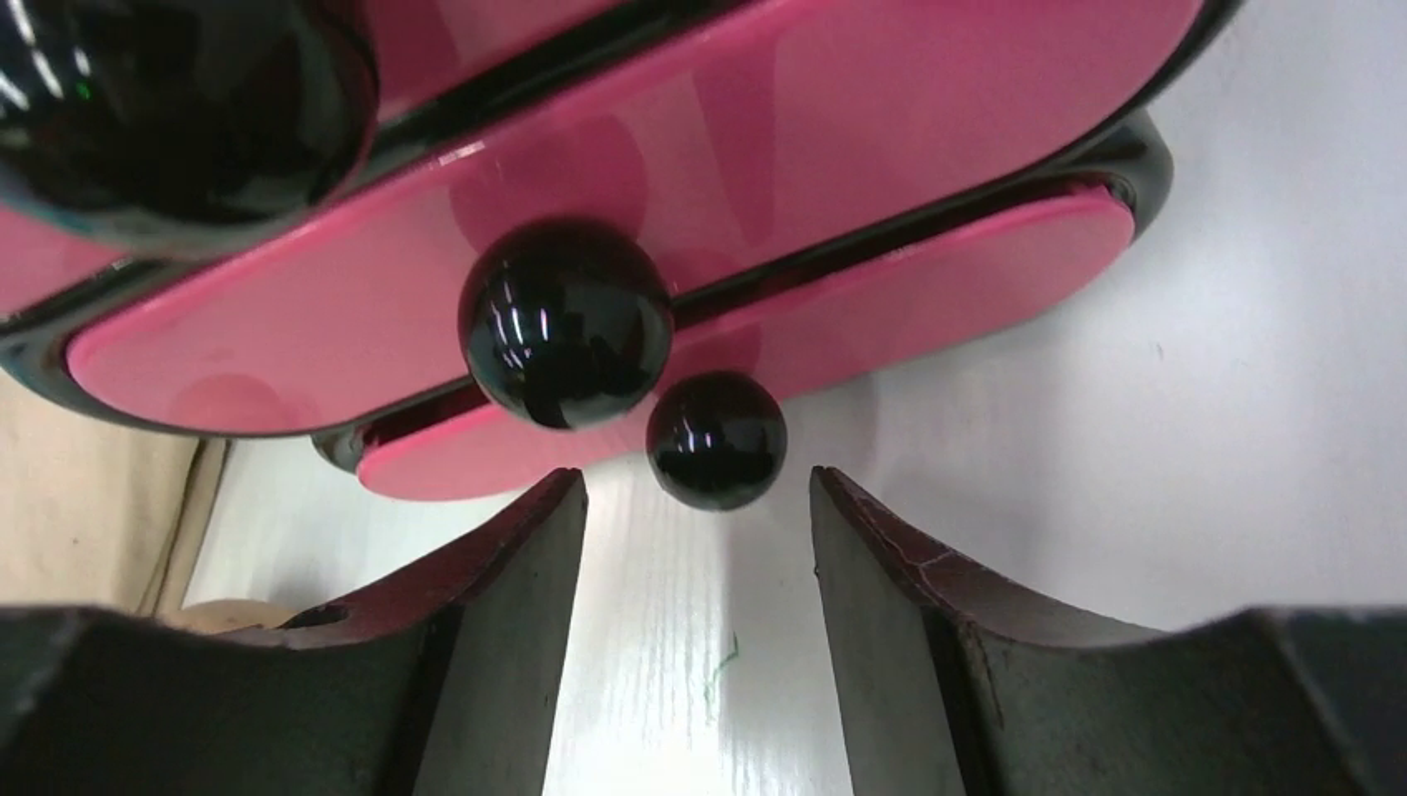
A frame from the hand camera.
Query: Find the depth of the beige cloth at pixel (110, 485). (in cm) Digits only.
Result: 24.5
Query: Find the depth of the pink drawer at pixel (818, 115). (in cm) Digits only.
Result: 8.9
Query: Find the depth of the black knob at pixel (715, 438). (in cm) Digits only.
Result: 14.0
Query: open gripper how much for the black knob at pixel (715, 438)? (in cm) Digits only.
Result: 2.8
